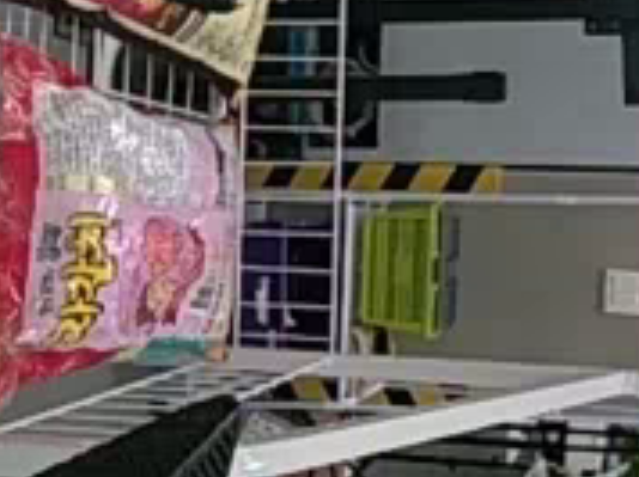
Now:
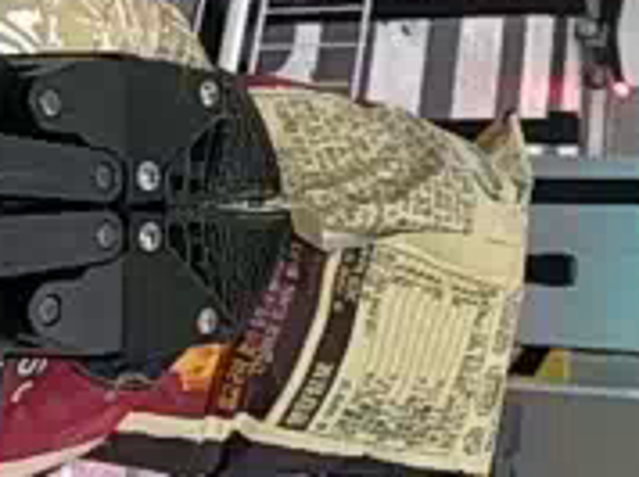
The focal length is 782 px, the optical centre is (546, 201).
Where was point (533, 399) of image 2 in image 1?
[469, 211]
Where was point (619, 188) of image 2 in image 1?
[544, 4]
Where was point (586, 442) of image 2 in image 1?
[520, 247]
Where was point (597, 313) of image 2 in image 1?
[527, 127]
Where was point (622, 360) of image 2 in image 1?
[550, 173]
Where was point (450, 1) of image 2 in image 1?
out of view
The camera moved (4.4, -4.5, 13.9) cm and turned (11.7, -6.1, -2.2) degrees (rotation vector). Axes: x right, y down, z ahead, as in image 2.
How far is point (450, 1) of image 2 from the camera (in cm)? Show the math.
Match in image 1: out of view, so can't triangulate
Depth by eye ~ 182.1 cm
